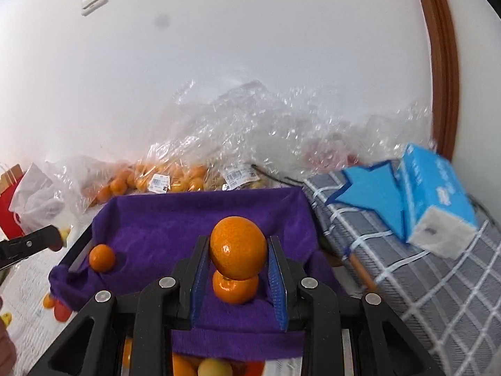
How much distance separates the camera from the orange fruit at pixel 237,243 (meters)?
0.103 m, roughly.
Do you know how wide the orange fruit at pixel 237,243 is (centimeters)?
About 2.9 cm across.
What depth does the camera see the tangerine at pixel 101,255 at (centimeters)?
23.3 cm from the camera.
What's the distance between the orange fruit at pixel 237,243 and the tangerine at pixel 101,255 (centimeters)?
approx 23.1 cm
